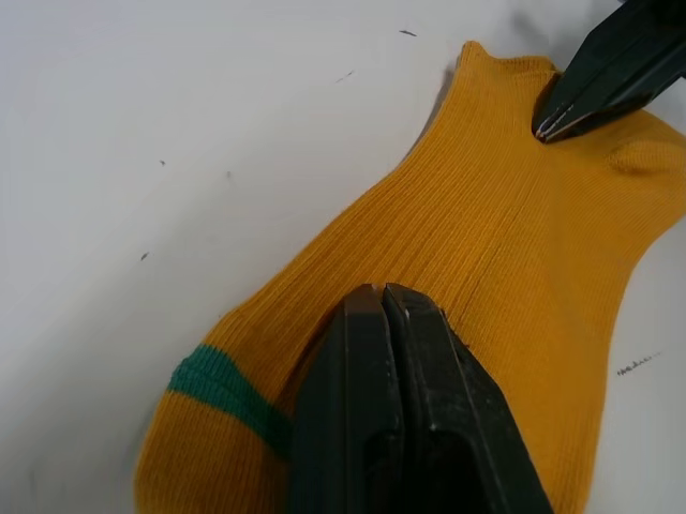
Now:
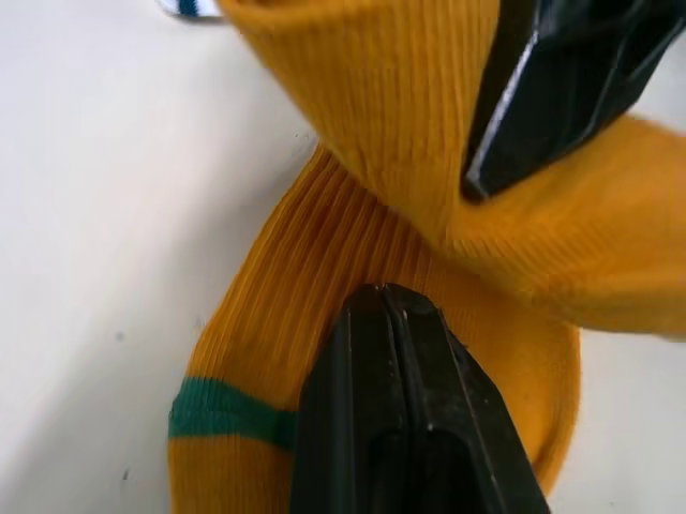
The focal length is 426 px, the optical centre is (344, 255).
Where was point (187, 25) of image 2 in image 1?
out of view
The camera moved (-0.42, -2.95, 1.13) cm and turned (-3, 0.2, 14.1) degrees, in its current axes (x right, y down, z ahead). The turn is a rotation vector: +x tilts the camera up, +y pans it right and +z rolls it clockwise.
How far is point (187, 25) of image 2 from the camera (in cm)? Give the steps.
Same point in image 1: out of view, so can't triangulate
Depth ≈ 16.1 cm
